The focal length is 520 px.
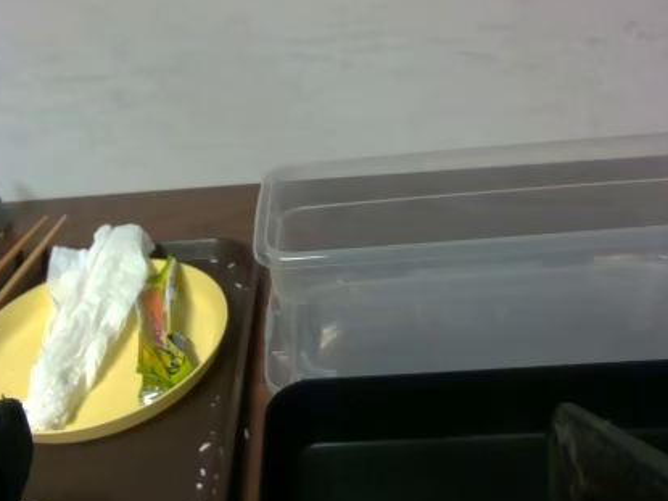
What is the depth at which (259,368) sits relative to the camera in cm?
34.1

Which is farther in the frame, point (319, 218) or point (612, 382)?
point (319, 218)

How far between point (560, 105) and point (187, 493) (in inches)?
20.96

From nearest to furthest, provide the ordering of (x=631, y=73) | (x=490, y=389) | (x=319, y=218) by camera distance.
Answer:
1. (x=490, y=389)
2. (x=319, y=218)
3. (x=631, y=73)

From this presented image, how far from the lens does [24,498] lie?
261mm

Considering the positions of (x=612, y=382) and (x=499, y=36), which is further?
(x=499, y=36)

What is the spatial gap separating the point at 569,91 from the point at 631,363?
378mm

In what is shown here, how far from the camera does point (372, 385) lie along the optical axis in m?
0.283

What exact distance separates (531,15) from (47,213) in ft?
1.852

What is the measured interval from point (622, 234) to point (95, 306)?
1.101ft

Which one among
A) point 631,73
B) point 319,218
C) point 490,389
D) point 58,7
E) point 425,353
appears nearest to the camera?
point 490,389

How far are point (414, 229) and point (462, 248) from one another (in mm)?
130

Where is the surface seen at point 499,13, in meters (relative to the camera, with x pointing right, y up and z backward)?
(0.163, 0.236, -0.541)

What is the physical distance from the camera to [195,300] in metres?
0.384

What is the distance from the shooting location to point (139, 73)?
1.810 feet

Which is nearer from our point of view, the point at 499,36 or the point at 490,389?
the point at 490,389

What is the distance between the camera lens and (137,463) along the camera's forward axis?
280 millimetres

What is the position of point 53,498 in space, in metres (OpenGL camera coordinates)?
(-0.149, -0.132, -0.260)

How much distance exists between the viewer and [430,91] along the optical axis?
0.573 metres

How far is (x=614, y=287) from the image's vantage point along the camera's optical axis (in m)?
0.299

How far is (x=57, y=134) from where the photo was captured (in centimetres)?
57.9

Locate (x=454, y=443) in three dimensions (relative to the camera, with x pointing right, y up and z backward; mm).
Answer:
(65, -105, -289)

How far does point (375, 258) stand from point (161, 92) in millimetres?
398
